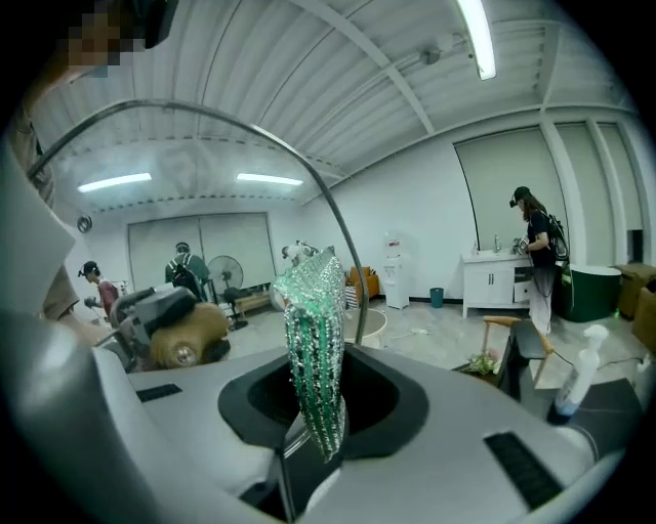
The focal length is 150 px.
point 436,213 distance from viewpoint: 2.10 meters
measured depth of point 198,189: 2.45 meters
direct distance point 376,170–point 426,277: 2.24 meters
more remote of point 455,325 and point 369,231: point 369,231
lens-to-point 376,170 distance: 2.68 meters
